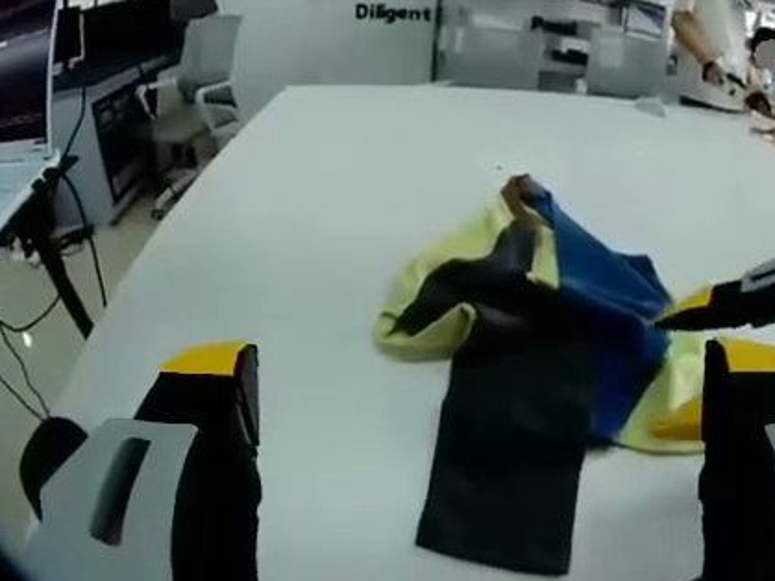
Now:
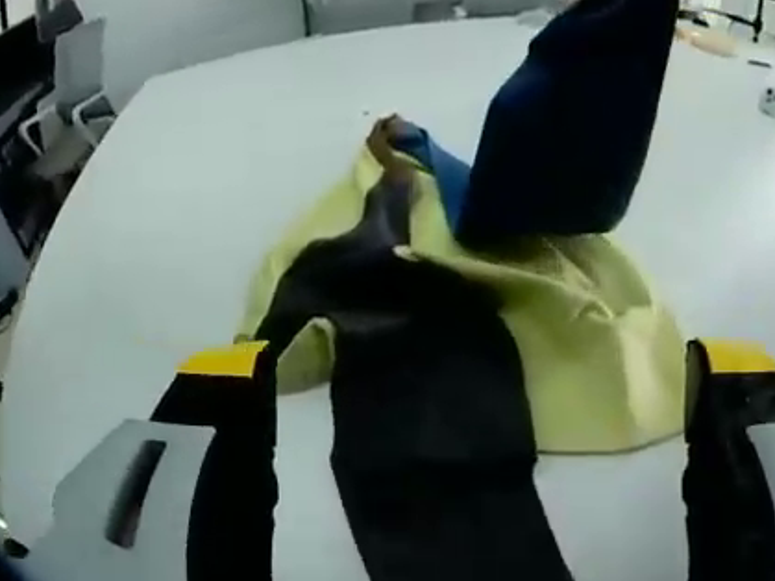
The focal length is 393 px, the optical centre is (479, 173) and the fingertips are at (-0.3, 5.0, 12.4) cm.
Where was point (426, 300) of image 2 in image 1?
[539, 312]
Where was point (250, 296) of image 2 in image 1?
[394, 288]
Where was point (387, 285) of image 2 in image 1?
[512, 297]
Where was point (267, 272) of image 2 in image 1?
[412, 273]
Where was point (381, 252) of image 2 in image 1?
[510, 274]
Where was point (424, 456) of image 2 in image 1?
[519, 423]
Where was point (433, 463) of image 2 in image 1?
[519, 428]
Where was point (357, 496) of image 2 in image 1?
[454, 438]
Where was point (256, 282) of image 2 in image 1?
[400, 278]
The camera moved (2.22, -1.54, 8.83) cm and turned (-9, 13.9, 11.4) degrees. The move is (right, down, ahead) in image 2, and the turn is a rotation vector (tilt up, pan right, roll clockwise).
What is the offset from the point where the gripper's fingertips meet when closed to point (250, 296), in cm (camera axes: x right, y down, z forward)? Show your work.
In image 1: (394, 288)
Lens distortion: too large to triangulate
Depth ≈ 23.1 cm
Right of the camera ≈ -16.0 cm
Down from the camera ≈ 8.6 cm
From the fingertips = (right, down, depth) - fingertips = (-16.0, 8.6, 23.1) - (-0.3, 5.0, 12.4) = (-15.7, 3.6, 10.7) cm
If I closed now, would that point be between the fingertips? no
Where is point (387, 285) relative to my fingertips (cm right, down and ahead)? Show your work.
In image 1: (512, 297)
Lens distortion: small
Corrected for the turn = (512, 297) rotated by (9, -13.9, -11.4) degrees = (434, 233)
Disparity in y = 233 - 285 = -52 px
Pixels from centre = 233 - 173 = 60 px
Depth = (focal length * move down - pixels from centre * move ahead) / disparity = (393 * (-1.54) - 60 * 8.83) / (-52) = (-605.22 - 529.8) / (-52) = -1135.02 / (-52) = 21.8 cm
Right of the camera ≈ -5.4 cm
Down from the camera ≈ 6.6 cm
From the fingertips = (right, down, depth) - fingertips = (-5.4, 6.6, 21.8) - (-0.3, 5.0, 12.4) = (-5.1, 1.6, 9.4) cm
If I closed now, would that point be between the fingertips? no
